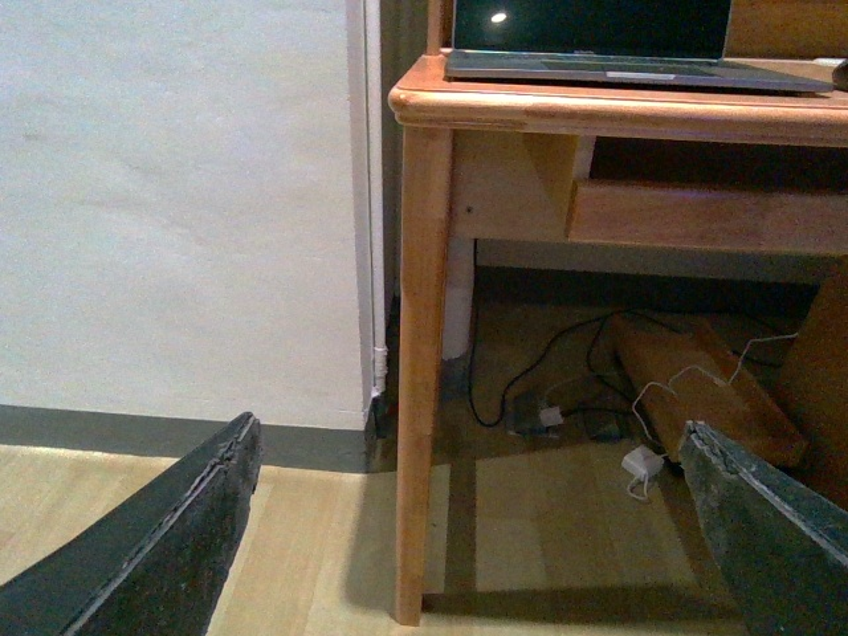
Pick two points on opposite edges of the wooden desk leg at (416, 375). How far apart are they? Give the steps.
Physical size ≈ 4.0 cm
Edge pixels: (400, 375), (439, 377)
Size in the image = √((439 - 400)² + (377 - 375)²) = 39 px
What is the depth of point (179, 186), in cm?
73.6
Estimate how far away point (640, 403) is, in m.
1.169
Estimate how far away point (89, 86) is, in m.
0.672
